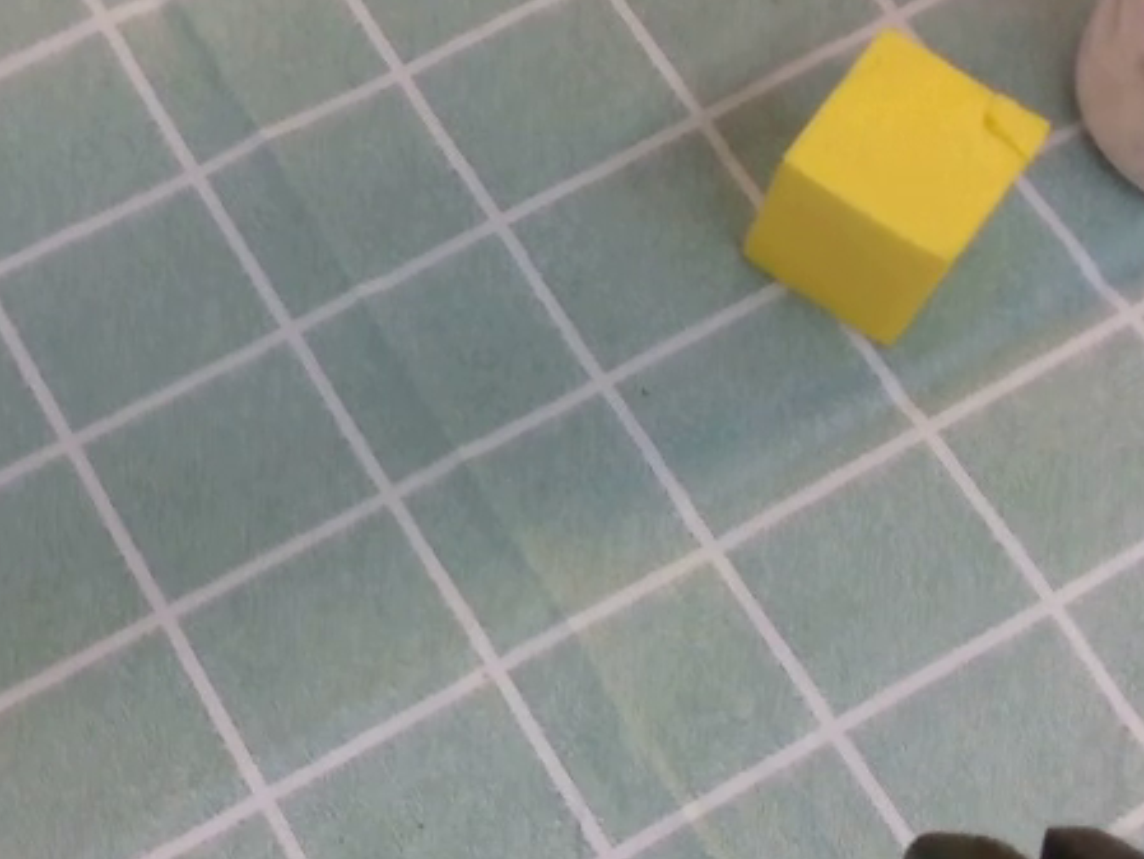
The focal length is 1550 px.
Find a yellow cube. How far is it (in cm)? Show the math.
Position in the image: (890, 174)
Edge pixels: (808, 124), (968, 243)
Size in pixels = sqrt((968 - 808)^2 + (243 - 124)^2) = 199 px
True size ≈ 3.5 cm
Depth = focal length * true size / size in pixels = 1550 * 3.5 / 199 = 27.3 cm
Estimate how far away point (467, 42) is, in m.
0.325
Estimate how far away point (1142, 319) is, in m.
0.307
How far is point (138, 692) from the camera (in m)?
0.284
